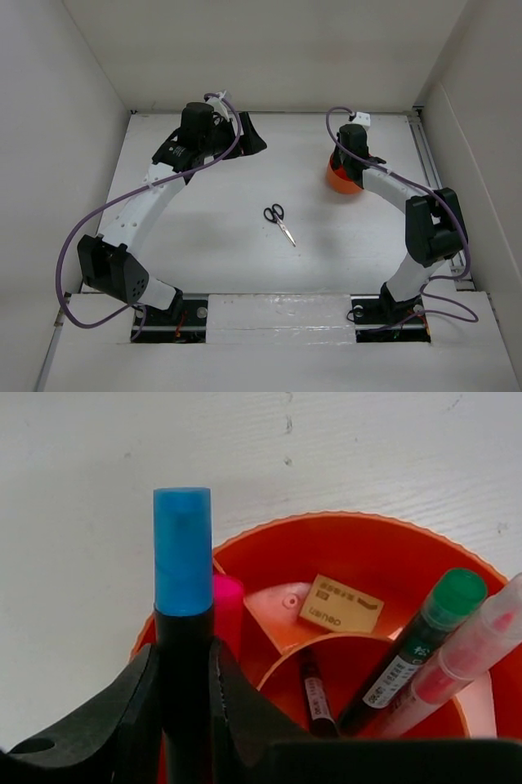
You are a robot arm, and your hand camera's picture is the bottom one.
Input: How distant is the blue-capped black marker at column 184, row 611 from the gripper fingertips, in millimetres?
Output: 28 mm.
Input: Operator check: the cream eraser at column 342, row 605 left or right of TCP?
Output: Right.
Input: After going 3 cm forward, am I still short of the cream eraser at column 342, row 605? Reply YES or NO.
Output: YES.
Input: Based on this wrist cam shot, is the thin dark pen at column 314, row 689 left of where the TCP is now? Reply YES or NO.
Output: NO.
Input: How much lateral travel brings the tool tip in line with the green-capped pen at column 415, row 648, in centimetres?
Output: Right 5.8 cm.
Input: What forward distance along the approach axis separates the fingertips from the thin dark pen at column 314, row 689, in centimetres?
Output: 1.0 cm.
